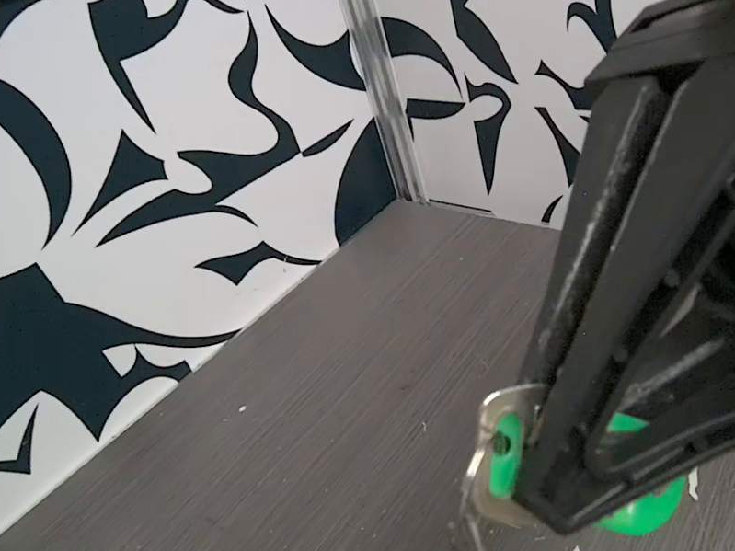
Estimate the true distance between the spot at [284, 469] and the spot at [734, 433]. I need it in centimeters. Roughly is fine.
roughly 54 cm
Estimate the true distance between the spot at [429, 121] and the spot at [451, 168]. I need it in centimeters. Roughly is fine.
roughly 7 cm
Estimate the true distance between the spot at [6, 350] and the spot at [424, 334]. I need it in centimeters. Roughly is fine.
roughly 41 cm
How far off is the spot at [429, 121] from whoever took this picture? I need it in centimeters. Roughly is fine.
I'd estimate 93 cm.
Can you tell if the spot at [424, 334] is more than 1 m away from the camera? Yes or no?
No.
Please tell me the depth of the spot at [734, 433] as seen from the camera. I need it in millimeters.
The spot at [734, 433] sits about 112 mm away.
